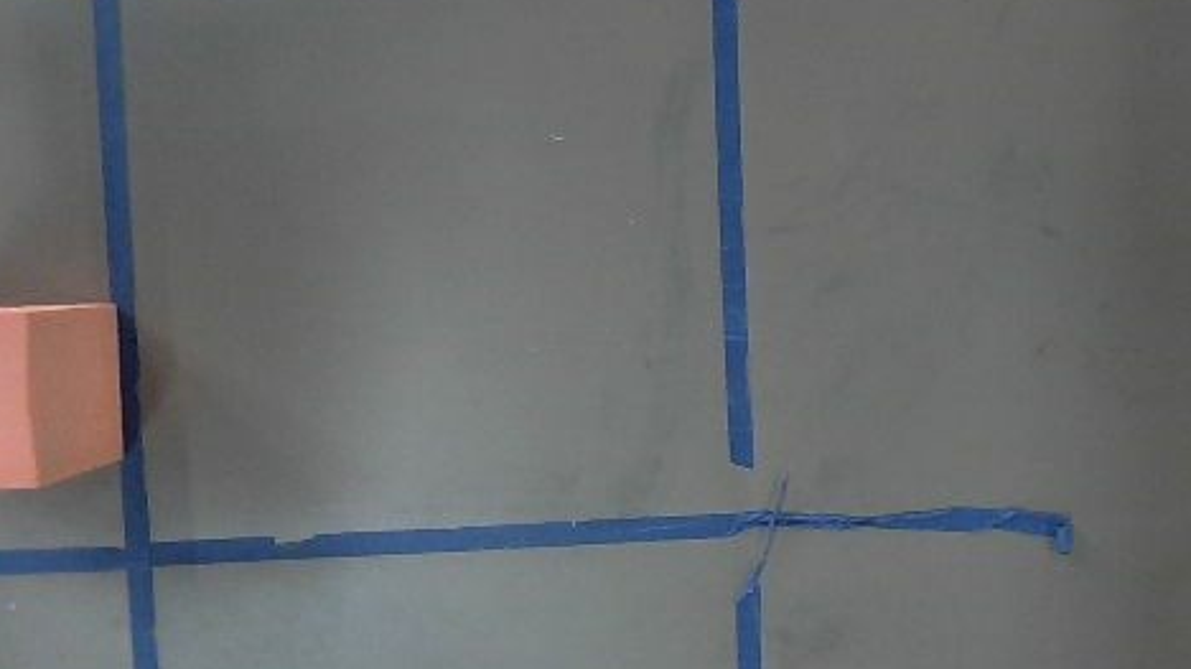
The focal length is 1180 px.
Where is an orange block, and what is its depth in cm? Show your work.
Pixel: (26, 377)
Endpoints: (22, 309), (29, 487)
Span in the image = sqrt((29 - 22)^2 + (487 - 309)^2) = 178 px
Physical span: about 6.2 cm
Depth = focal length * physical span / span in the image = 1180 * 6.2 / 178 = 41.1 cm
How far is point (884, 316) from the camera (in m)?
0.482
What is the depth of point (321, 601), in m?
0.480
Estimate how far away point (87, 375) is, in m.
0.448
